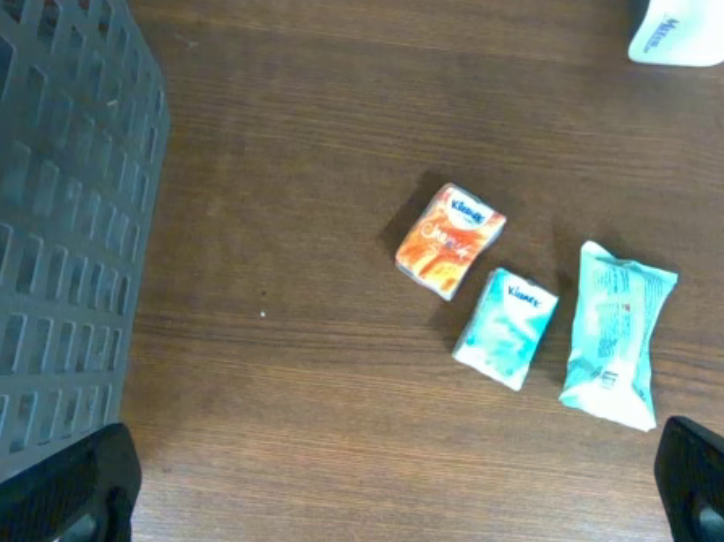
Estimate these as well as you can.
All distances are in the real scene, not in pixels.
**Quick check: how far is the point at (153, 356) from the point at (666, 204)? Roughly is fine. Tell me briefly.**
Roughly 425 millimetres.

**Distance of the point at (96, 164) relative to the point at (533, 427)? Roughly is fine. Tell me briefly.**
343 millimetres

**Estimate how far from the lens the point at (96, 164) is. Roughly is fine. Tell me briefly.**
Looks like 317 millimetres.

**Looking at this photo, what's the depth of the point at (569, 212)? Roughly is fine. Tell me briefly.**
Approximately 416 millimetres.

